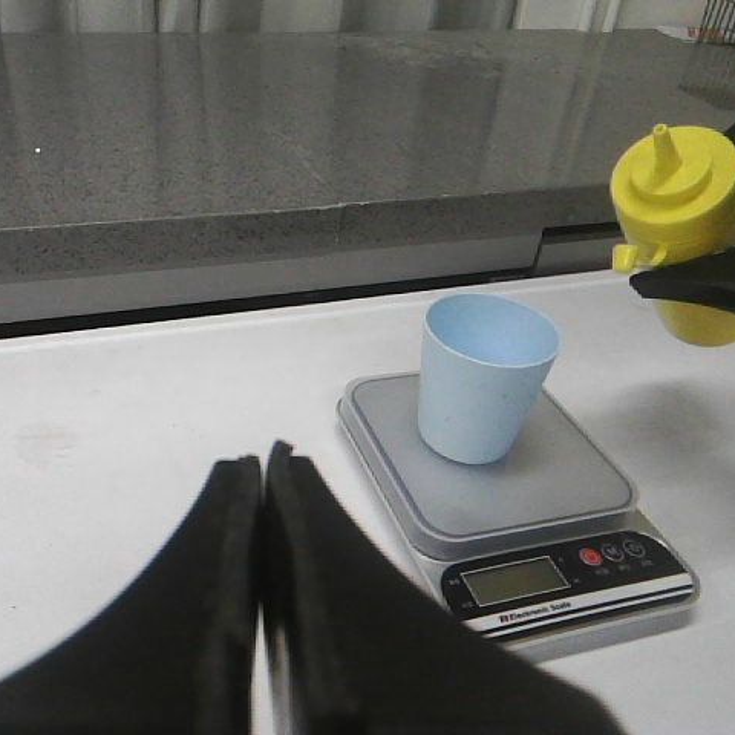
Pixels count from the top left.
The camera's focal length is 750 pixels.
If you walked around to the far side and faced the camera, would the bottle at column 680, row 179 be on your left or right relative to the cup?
left
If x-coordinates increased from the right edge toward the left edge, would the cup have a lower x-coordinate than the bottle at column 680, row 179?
no
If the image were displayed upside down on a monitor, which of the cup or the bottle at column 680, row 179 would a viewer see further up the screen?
the cup
